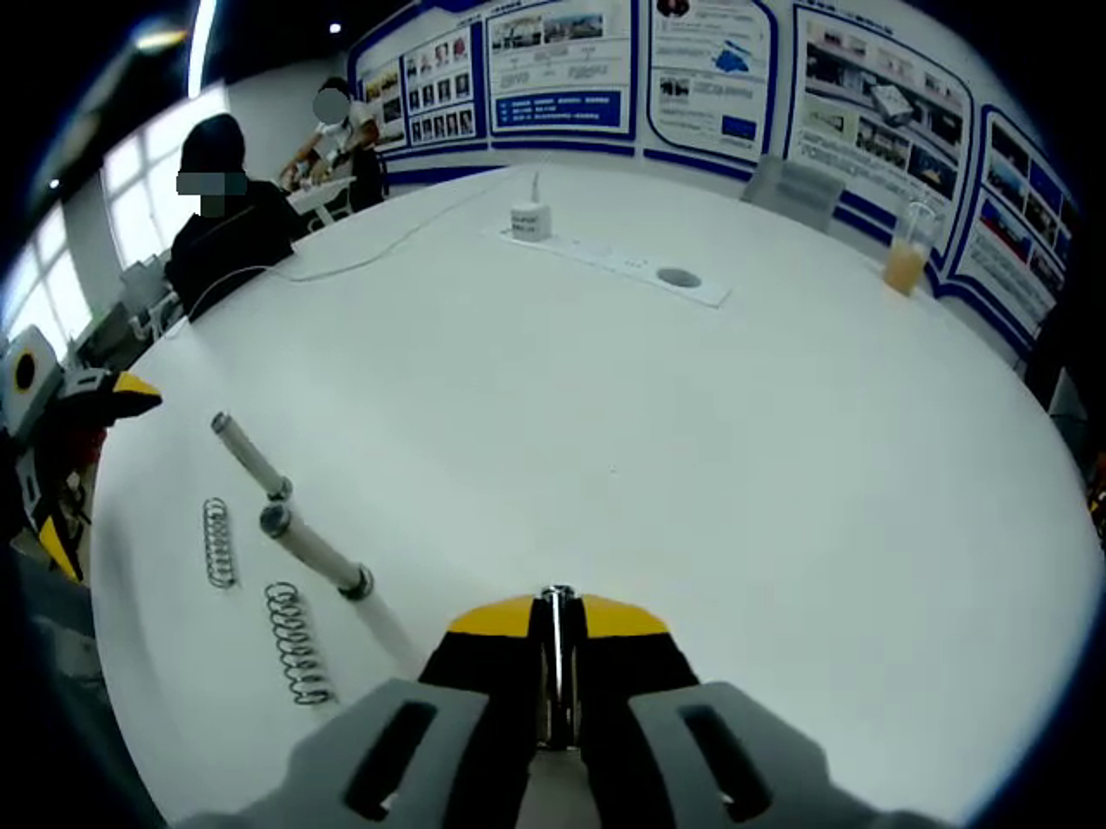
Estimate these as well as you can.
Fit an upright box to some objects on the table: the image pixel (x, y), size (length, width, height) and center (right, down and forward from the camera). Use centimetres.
- grey metal cylinder: [353, 581]; [1.6, 1.0, 5.8]; [-8.0, 5.0, 10.1] cm

